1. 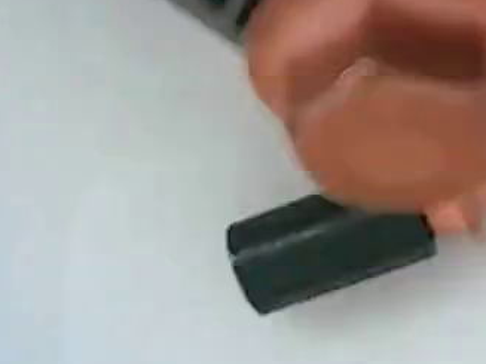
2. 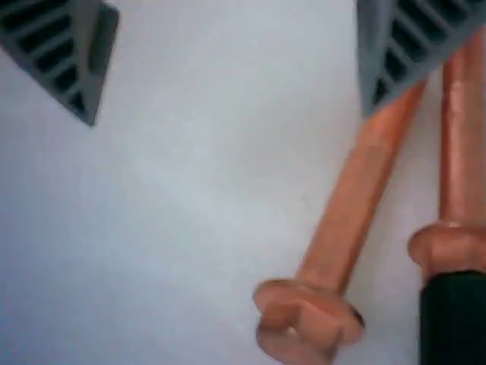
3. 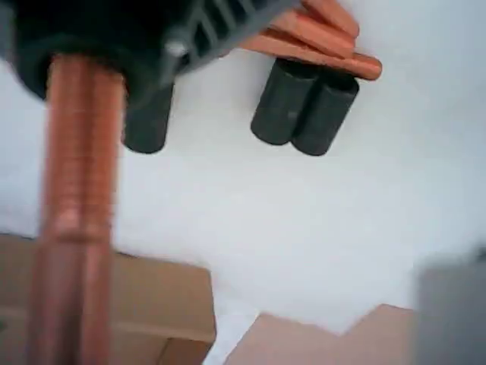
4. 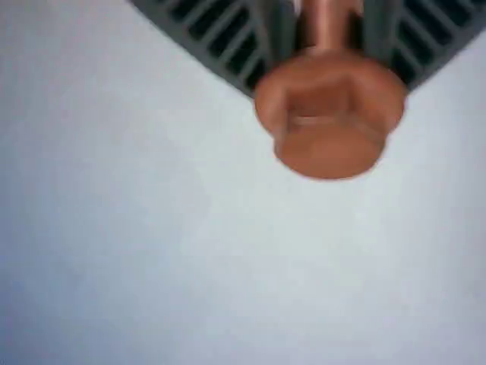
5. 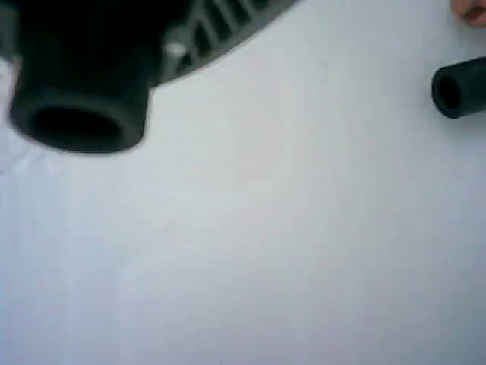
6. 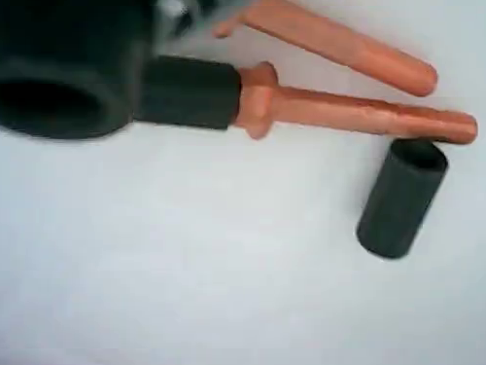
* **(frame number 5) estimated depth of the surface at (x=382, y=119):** 0.238 metres
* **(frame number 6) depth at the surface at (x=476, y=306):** 0.216 metres
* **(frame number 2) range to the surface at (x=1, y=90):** 0.174 metres
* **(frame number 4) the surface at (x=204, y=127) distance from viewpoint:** 0.211 metres
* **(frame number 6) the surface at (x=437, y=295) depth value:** 0.217 metres
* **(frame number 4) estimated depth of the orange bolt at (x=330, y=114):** 0.067 metres
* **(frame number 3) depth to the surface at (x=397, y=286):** 0.225 metres
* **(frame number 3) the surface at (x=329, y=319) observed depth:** 0.235 metres
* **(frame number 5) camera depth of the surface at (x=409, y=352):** 0.255 metres
